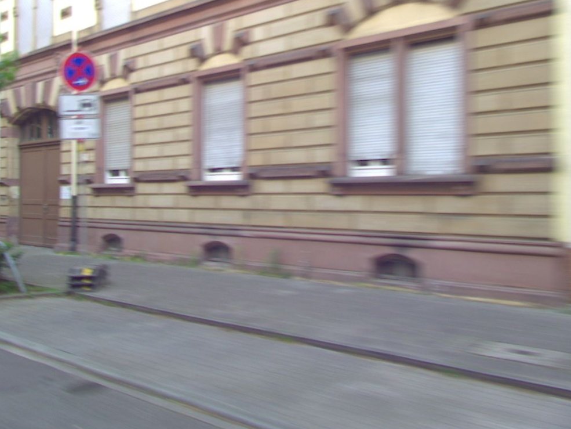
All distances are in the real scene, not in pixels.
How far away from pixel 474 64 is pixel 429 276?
2873mm

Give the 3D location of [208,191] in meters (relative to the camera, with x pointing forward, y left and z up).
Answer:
(10.96, 1.48, 0.42)

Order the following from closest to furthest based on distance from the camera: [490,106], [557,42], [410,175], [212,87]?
1. [557,42]
2. [490,106]
3. [410,175]
4. [212,87]

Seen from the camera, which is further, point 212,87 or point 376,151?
point 212,87

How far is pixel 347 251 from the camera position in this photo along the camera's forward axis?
29.7ft

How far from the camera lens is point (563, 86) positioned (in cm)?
725

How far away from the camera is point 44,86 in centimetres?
1424

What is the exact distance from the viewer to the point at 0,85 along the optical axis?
9609mm

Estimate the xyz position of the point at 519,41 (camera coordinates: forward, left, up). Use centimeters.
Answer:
(756, -301, 217)

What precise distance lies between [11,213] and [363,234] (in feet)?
37.0

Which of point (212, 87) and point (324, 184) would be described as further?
point (212, 87)

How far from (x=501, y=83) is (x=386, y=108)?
1.79 m

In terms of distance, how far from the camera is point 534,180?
7.42 metres

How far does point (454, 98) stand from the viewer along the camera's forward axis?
823 centimetres

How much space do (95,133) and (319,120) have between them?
139 inches

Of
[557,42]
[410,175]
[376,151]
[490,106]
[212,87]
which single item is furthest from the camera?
[212,87]

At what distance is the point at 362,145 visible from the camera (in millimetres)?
9121

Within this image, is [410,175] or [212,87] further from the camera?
[212,87]

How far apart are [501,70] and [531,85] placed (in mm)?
405

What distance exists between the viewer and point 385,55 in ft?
29.0

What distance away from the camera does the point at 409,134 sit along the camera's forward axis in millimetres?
8574

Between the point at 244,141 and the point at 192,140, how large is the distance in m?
1.38

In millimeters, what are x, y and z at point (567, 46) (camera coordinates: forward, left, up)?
(7172, -3420, 1988)
